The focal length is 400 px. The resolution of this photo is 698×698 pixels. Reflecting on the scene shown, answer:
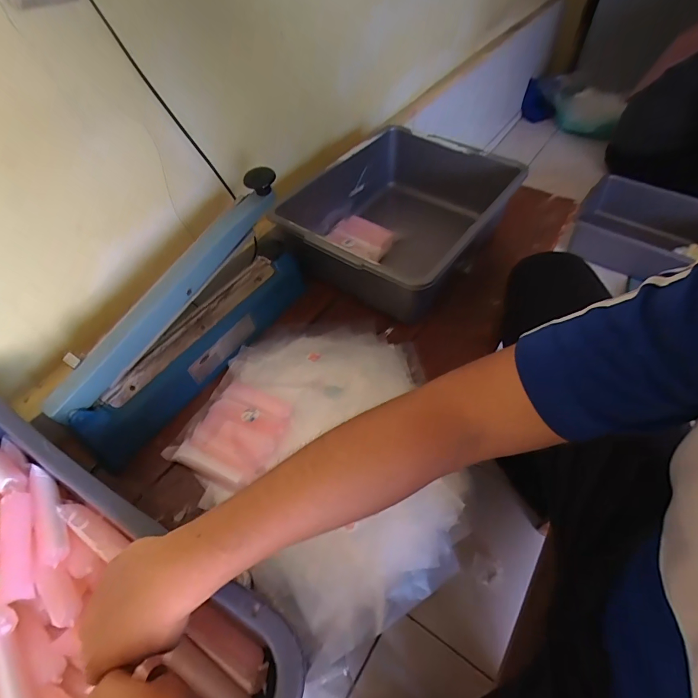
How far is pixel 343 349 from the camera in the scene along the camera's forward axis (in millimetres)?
617

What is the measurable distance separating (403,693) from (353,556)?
360 mm

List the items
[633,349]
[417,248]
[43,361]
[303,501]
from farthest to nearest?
[417,248] > [43,361] > [303,501] > [633,349]

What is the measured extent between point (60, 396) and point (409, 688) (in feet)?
2.135

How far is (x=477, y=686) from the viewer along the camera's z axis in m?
0.610

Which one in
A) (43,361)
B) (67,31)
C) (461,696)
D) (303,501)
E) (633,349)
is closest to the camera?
(633,349)

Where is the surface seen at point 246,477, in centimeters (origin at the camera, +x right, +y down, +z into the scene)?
(-12.4, 15.6, 48.4)

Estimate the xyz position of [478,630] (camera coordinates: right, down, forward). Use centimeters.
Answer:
(21.2, 46.0, 65.3)

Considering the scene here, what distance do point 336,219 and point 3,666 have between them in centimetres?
78.4

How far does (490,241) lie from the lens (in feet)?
2.407

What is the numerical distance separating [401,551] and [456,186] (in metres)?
0.700

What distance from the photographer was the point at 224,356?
59.4cm

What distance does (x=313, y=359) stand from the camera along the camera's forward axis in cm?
61.0

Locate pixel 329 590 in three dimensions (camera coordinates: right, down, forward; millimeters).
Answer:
(-20, 256, 424)

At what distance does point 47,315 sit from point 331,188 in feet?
1.724

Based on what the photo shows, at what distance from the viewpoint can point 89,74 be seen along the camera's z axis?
464mm

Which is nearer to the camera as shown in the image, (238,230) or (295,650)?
(295,650)

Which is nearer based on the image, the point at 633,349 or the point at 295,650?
the point at 633,349

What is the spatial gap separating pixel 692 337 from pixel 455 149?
2.265ft

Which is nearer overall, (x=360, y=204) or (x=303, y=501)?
(x=303, y=501)

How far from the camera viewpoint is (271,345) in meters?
0.634

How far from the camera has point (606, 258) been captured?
1.146m

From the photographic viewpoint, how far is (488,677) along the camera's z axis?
2.010ft
